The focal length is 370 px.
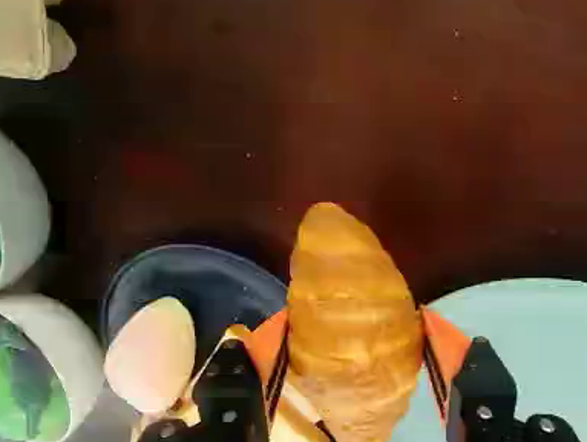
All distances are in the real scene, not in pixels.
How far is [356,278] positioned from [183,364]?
0.223m

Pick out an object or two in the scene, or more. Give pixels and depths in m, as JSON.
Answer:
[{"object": "round dark plate", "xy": [170, 255], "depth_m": 0.318}]

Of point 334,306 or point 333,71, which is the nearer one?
point 334,306

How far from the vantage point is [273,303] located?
299 millimetres

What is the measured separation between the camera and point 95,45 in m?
0.312

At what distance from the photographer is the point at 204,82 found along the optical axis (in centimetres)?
28.2

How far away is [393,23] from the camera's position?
22.2cm

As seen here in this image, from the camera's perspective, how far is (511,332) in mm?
222

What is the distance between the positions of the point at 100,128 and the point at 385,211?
0.237 m

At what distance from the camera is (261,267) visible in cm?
30.3

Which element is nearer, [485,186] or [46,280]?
[485,186]

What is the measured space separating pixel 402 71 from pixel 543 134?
91 mm

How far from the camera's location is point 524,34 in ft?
0.637

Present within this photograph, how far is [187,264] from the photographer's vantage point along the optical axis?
0.317 meters

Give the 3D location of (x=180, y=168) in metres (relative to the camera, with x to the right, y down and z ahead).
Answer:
(-0.086, -0.039, 0.310)

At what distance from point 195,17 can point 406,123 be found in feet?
0.517

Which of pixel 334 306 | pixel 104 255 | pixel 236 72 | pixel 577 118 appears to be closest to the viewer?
pixel 334 306

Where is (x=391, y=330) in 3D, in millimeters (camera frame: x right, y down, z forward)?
(42, 47, 150)
